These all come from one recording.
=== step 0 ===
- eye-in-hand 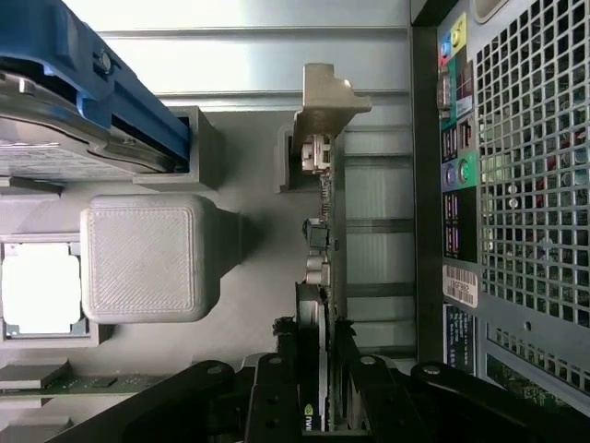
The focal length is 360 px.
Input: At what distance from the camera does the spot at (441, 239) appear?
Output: 206 mm.
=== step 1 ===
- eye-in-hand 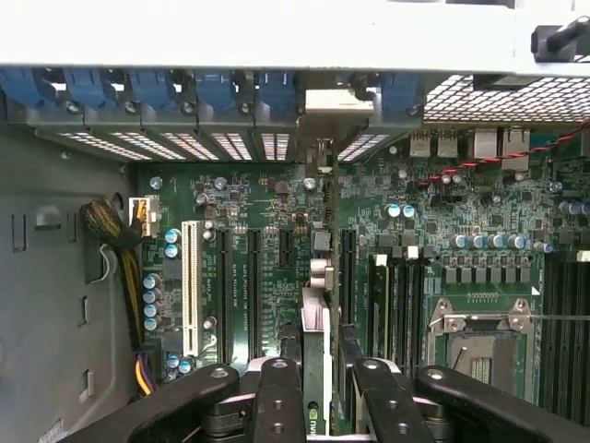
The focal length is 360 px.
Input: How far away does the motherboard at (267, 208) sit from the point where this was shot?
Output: 240 mm.
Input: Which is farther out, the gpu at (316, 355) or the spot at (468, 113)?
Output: The spot at (468, 113).
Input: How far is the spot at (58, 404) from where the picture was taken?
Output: 160 mm.
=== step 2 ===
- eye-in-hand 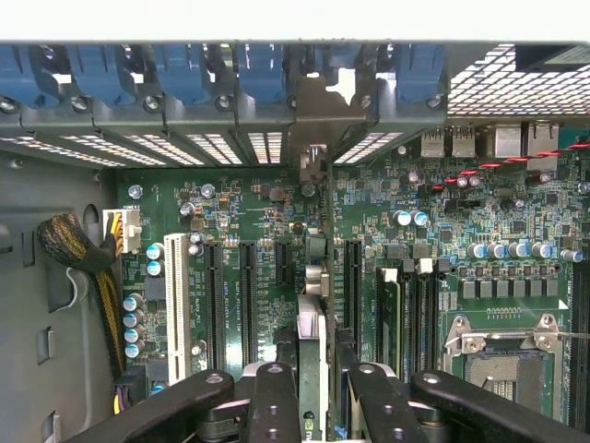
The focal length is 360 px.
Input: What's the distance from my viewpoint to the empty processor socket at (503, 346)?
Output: 222 mm.
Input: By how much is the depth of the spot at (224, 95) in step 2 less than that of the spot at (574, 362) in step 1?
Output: 150 mm.
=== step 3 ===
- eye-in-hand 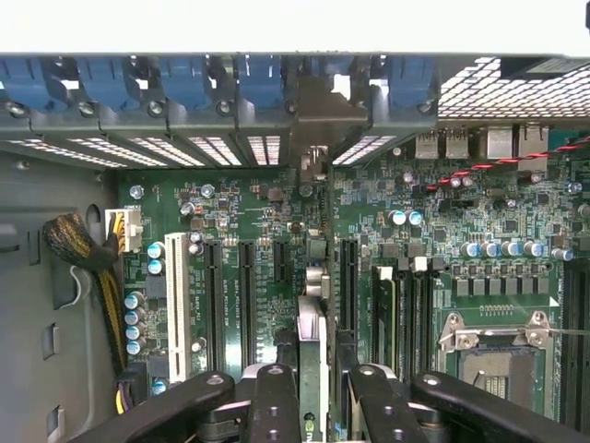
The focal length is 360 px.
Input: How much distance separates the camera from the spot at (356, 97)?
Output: 110 mm.
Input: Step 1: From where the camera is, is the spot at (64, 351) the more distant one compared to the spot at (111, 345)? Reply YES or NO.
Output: NO.
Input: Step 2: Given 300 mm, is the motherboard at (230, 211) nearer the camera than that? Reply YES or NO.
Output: YES.
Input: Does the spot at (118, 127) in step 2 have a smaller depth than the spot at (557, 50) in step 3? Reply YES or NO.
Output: NO.
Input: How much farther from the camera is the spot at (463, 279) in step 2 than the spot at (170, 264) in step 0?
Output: 143 mm.
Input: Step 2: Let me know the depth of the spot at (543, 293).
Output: 218 mm.
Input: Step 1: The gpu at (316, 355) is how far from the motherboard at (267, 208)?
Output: 125 mm.
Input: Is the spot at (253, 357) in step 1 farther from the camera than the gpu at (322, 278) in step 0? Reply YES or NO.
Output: YES.
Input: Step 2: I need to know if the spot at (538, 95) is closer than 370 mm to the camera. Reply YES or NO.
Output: YES.
